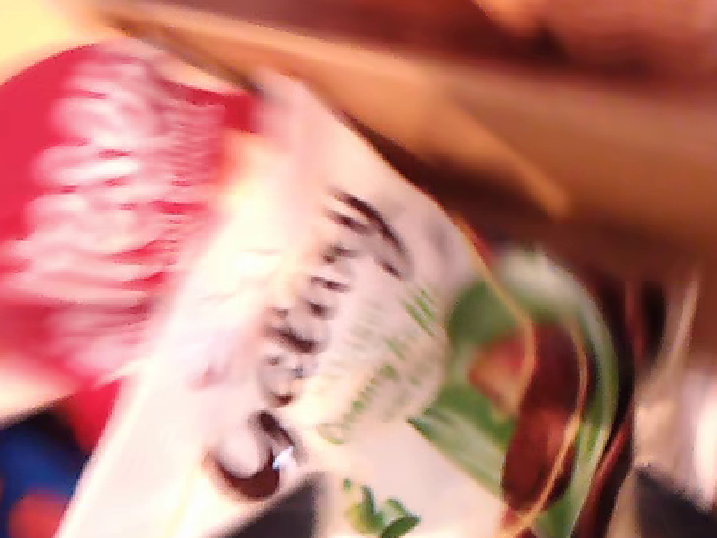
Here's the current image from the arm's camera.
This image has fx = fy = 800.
> What is the depth value of point (x=444, y=254), in mm? No need to be exact.
196 millimeters.
> Depth to point (x=297, y=471), please. (Unit: mm) No need to be exact.
161 millimeters.
> Check: point (x=320, y=391) nearer than 90 millimeters to camera?
Nope.
> how far away is point (x=444, y=254) from point (x=320, y=391)
(Unit: mm) No need to be exact.
49 millimeters.
> How far away does point (x=662, y=34) sit from the point where this was shot, in mm? No need to be exact.
222 millimeters.
